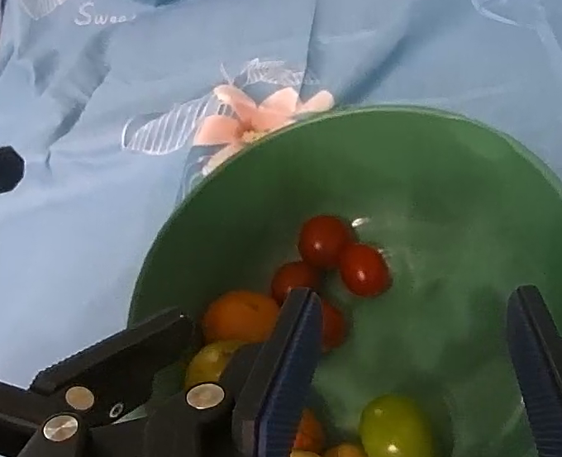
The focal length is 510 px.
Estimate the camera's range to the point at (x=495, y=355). 22.8 cm
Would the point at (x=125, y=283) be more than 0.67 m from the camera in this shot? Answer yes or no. No
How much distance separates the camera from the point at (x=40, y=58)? 57.6 cm
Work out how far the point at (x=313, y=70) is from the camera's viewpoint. 40.0 cm
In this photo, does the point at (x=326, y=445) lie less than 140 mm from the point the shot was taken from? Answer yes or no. No
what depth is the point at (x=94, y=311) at 34.4 cm
